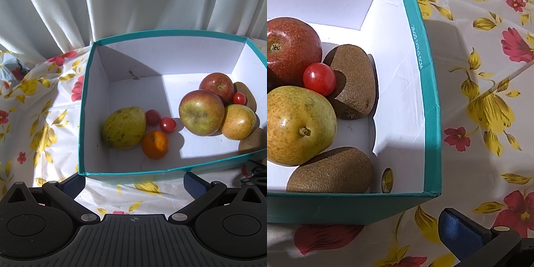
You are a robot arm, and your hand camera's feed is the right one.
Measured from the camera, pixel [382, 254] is 221 mm away.
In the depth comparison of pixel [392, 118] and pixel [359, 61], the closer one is pixel [392, 118].
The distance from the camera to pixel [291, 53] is 203 mm.
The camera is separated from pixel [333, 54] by 240 mm.
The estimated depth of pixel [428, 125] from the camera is 160 mm.
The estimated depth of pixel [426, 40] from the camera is 175 mm.
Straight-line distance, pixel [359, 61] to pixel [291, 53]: 61 mm.
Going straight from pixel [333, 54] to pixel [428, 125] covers 124 mm.
